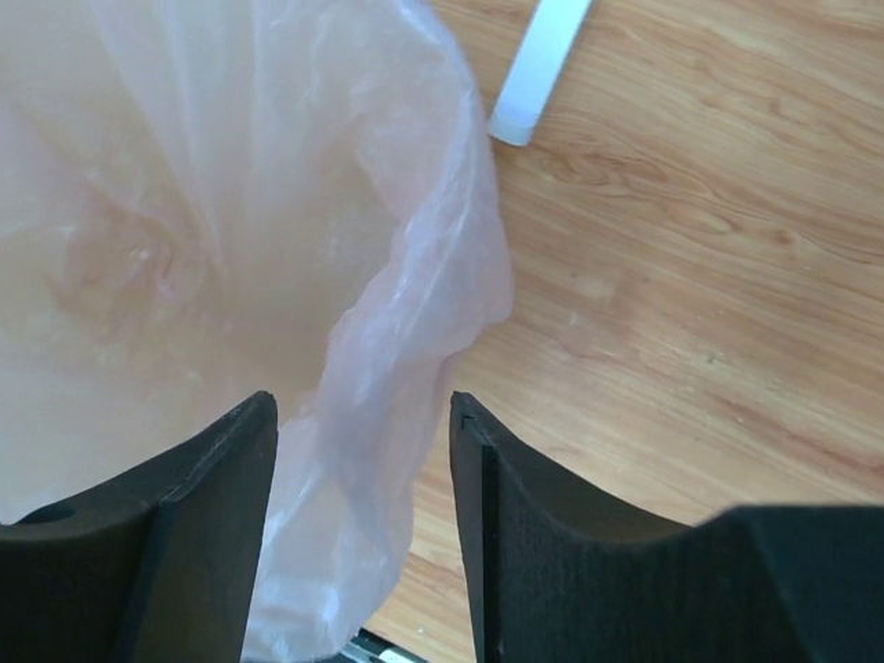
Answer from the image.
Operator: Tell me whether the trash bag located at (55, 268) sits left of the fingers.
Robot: Yes.
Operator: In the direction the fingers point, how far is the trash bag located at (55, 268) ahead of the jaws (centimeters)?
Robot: 13.4
